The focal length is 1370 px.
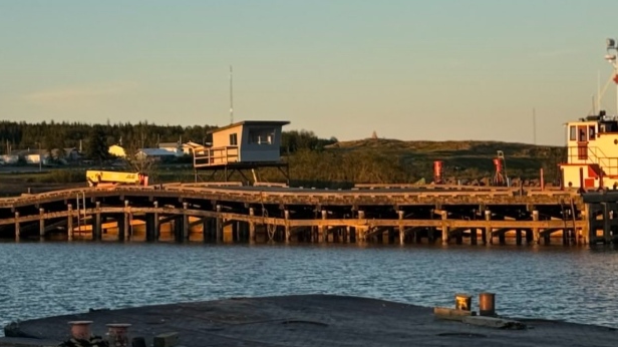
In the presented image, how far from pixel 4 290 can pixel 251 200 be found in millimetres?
32290

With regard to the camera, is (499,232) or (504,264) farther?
(499,232)

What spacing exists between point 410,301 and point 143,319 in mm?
17171

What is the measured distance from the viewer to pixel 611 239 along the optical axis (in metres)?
71.0

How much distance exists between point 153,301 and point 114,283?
25.1 ft

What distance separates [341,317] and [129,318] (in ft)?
14.1

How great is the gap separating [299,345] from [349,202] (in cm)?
5390

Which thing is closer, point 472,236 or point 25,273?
point 25,273

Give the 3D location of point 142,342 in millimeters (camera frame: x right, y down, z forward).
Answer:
(-2330, 2373, 19127)

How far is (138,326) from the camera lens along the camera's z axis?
2526 cm

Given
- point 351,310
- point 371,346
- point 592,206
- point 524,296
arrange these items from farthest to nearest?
point 592,206
point 524,296
point 351,310
point 371,346

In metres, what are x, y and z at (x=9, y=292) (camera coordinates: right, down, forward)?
(-10.25, 4.07, 46.49)

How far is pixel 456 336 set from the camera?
79.3 feet

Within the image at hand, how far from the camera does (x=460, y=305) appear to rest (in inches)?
1108

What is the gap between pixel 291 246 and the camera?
246 feet

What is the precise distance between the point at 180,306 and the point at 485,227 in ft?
148

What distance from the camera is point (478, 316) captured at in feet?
88.3

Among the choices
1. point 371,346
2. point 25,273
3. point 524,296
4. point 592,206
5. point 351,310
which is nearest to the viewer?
point 371,346

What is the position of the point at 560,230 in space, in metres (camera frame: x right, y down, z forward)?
(13.47, 3.04, 73.77)

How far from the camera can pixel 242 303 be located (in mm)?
29067

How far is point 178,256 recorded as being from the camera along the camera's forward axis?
223ft

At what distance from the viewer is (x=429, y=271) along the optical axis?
55149mm
